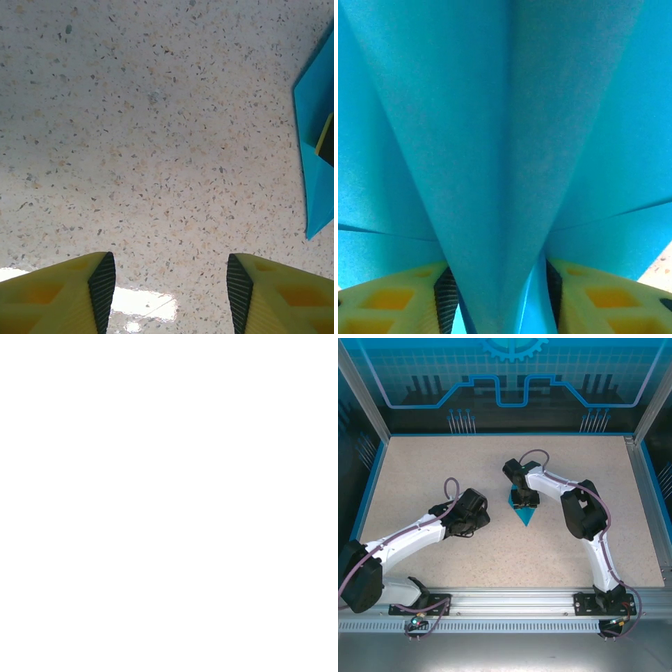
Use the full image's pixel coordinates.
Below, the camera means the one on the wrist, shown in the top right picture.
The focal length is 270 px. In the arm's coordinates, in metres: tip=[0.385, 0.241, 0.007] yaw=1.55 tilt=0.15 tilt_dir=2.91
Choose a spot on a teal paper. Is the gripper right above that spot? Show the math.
Teal paper: at (499, 139)
Where the gripper would land: (497, 270)
Error right in the image: about 0.000 m
Error up in the image: about 0.049 m
Image right, in the arm's axes = (cos(yaw), sin(yaw)) = (cos(1.55), sin(1.55)) = (0.021, 1.000)
Image up, in the arm's axes = (-sin(yaw), cos(yaw)) = (-1.000, 0.021)
Move = error right * image right + error up * image up = 0.000 * (0.021, 1.000) + 0.049 * (-1.000, 0.021) = (-0.049, 0.001) m
Goal = tip + move = (0.385, 0.241) + (-0.049, 0.001) = (0.336, 0.242) m
Distance to move = sqrt((-0.049)^2 + 0.001^2) = 0.049 m
Lined up (within 0.02 m)? 0.049 >= 0.02, so no
